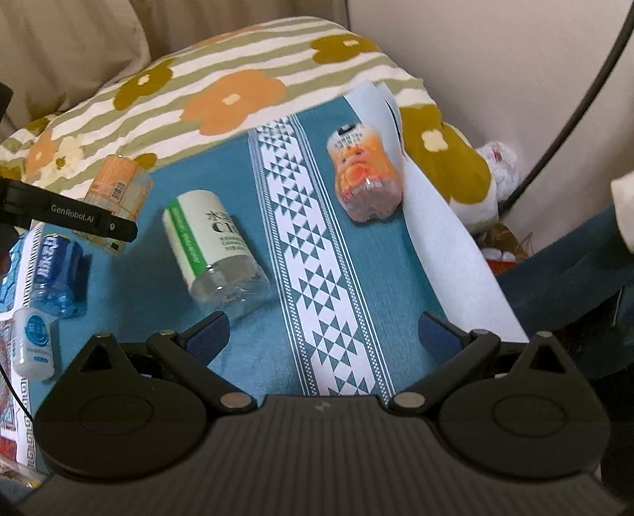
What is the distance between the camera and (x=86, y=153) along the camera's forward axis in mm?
708

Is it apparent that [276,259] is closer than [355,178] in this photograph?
No

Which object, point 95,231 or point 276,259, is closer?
point 95,231

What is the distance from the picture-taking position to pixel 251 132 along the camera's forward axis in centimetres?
36.7

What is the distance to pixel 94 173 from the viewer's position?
0.651m

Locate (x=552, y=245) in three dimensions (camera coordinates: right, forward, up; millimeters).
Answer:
(345, 342, -2)

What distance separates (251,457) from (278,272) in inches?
8.94

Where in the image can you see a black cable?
(575, 115)

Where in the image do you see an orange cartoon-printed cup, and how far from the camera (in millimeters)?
[365, 175], 238 millimeters

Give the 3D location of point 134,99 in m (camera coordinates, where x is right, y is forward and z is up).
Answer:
(-0.636, 0.771, 0.494)

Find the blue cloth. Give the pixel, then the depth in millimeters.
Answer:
[356,270], 260 millimeters

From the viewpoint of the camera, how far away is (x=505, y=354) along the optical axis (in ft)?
0.250

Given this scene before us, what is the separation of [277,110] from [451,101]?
0.514 m

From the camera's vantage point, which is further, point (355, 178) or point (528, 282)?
point (528, 282)

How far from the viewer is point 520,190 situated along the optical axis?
441mm

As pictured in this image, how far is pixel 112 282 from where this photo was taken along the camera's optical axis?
0.273 meters

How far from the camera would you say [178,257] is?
22.0 centimetres

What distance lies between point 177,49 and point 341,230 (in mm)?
1326

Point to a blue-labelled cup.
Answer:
(55, 270)

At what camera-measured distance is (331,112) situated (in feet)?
1.198

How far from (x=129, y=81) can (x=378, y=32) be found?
97.9 centimetres
